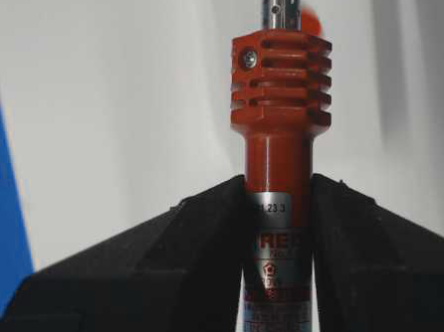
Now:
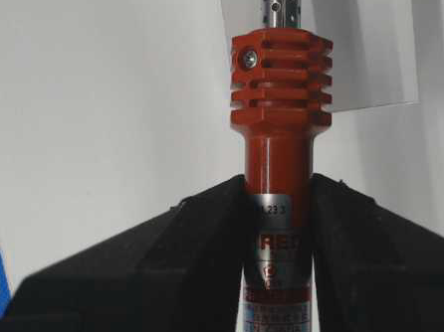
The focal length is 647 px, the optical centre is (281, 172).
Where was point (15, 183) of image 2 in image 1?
[51, 219]
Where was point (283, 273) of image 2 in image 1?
moved
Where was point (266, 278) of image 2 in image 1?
moved
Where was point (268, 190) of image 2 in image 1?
moved
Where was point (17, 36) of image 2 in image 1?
[56, 98]
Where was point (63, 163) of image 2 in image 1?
[91, 203]
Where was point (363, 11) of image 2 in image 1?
[338, 81]
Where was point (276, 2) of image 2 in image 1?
moved
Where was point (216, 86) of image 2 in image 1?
[219, 140]
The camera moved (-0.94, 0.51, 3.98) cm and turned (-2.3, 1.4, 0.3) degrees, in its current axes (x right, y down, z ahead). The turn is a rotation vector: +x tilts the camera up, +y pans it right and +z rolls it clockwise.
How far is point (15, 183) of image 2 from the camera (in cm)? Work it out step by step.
In image 1: (51, 219)
Lens distortion: small
Without the rotation = (51, 219) rotated by (2.3, -1.4, -0.3) degrees = (34, 195)
Shift in x = 34 - 15 = 19 px
Pixels from centre = 34 - 281 = -247 px
Depth = (focal length × move right - pixels from centre × move ahead) / shift = (647 × (-0.94) - (-247) × 3.98) / 19 = (-608.18 - (-983.06)) / 19 = 374.88 / 19 = 19.7 cm
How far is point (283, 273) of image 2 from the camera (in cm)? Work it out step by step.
In image 1: it moved, so can't triangulate
Depth ≈ 14.5 cm
